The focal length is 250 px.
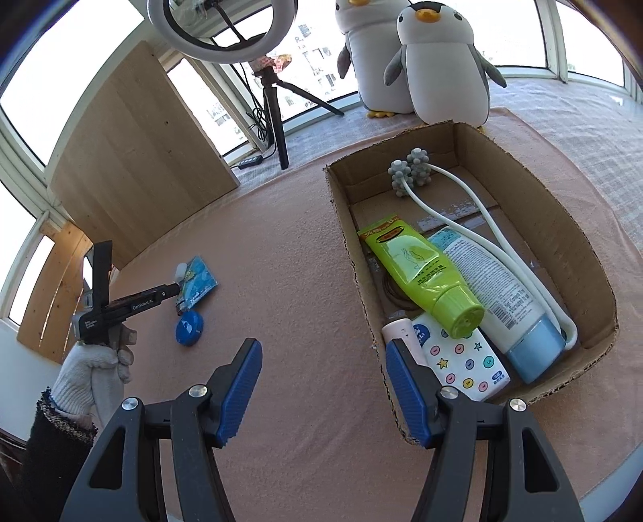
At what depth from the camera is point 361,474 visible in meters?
0.147

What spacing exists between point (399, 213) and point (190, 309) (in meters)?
0.298

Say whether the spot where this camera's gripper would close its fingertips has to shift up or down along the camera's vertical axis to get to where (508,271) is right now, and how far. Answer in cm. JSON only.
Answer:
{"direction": "up", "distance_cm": 4.2}

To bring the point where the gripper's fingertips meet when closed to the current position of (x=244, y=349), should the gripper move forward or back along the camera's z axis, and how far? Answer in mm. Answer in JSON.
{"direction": "back", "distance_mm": 27}

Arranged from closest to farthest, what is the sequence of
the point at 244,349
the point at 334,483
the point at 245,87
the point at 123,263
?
1. the point at 244,349
2. the point at 334,483
3. the point at 245,87
4. the point at 123,263

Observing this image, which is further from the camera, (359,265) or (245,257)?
(245,257)

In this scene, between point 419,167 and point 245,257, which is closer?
point 419,167

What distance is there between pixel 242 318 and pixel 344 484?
20.7 centimetres

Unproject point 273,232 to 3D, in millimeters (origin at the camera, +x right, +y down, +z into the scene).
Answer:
(-67, -63, 329)

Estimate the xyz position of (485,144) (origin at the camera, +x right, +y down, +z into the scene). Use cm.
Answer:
(16.2, -13.4, 18.1)

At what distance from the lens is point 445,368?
0.444ft

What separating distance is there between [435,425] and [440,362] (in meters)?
0.088

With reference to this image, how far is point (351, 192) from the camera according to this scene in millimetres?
273

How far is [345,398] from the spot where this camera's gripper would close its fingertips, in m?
0.086

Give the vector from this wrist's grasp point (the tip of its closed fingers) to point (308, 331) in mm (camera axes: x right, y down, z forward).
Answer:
(-15, 13, 104)

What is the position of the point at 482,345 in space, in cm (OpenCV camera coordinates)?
(10.2, 4.3, 13.1)

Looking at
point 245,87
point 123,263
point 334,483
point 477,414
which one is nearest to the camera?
point 477,414

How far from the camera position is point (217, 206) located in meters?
0.461

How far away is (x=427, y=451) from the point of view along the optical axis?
0.139m

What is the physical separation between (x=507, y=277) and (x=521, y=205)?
0.285 feet

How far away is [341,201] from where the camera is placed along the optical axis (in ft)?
0.801

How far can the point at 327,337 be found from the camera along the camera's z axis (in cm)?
22.2

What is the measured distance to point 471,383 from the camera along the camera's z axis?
12.4cm

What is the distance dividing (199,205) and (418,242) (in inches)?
18.82

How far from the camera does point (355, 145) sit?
0.358 meters

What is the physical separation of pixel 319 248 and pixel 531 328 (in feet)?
0.735

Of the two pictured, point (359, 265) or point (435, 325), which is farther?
point (359, 265)
